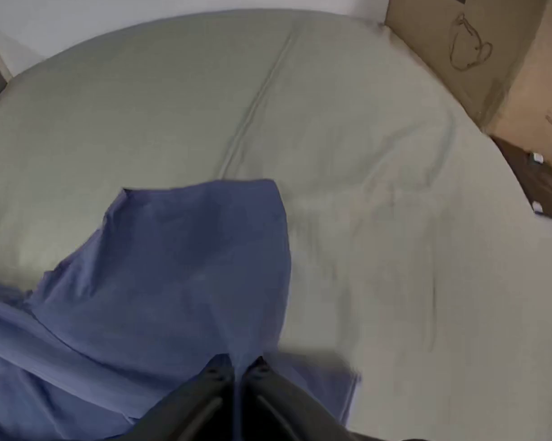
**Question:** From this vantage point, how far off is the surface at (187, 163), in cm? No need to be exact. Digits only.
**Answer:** 25

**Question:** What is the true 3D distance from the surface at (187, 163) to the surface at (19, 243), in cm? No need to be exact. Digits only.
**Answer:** 22

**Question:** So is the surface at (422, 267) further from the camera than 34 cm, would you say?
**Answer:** no

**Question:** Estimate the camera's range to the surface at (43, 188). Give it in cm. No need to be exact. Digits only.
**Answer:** 23

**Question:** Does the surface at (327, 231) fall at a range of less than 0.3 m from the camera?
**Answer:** yes

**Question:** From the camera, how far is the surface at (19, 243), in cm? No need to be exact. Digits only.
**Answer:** 19

